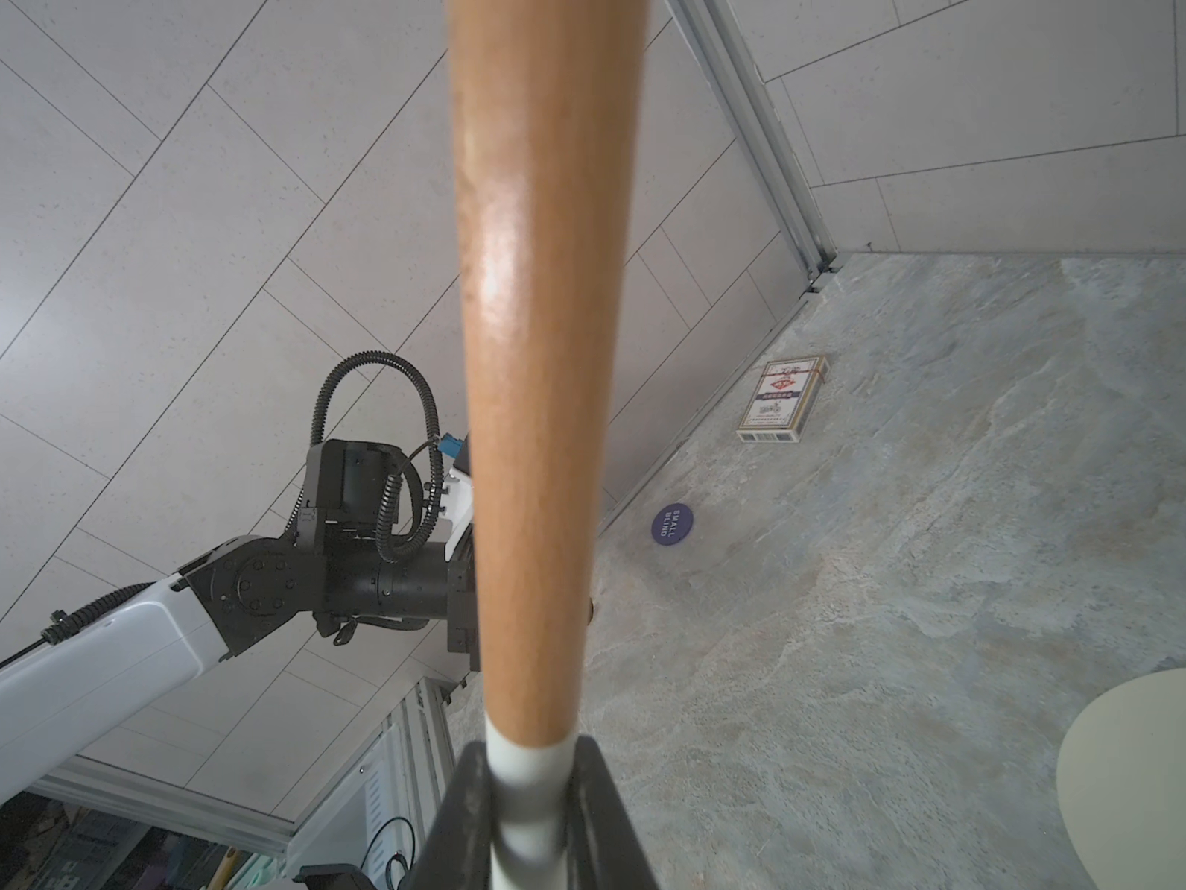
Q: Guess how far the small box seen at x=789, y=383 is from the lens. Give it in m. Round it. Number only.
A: 0.53
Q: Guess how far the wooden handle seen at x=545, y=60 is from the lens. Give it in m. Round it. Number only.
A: 0.04
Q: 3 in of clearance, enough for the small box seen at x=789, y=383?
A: yes
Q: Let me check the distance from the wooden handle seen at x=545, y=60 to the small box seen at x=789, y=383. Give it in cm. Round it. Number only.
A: 57
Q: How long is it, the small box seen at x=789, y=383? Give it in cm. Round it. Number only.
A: 9
